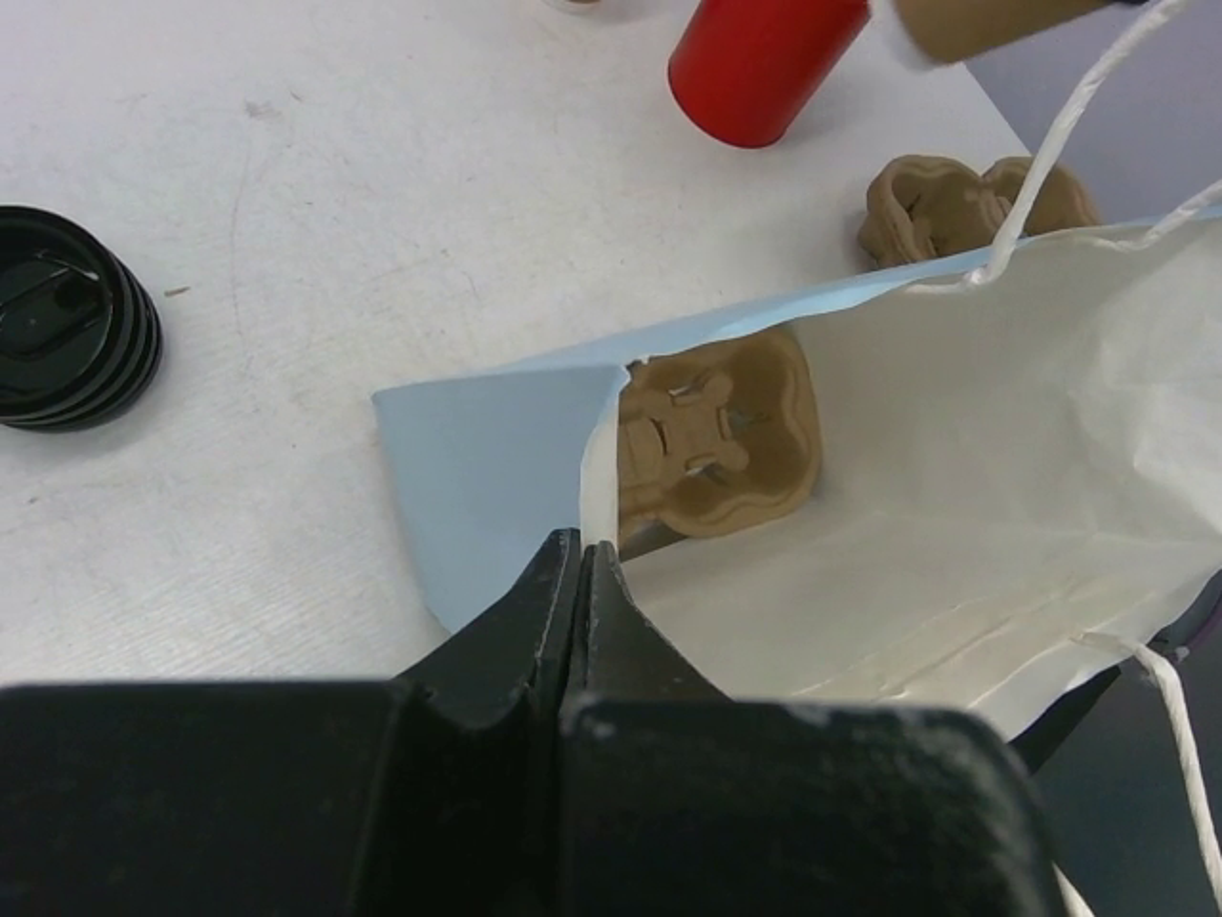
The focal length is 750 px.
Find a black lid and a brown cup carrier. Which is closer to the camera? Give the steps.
Black lid: pixel (79, 319), depth ≈ 32.2 cm
Brown cup carrier: pixel (718, 419), depth ≈ 38.3 cm
Compare the depths: 32.2 < 38.3
Closer to the camera: black lid
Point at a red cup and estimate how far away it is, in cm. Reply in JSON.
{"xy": [753, 58], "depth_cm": 49.8}
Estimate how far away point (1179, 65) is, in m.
0.63
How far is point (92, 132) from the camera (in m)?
0.40
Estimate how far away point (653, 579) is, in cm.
39.5
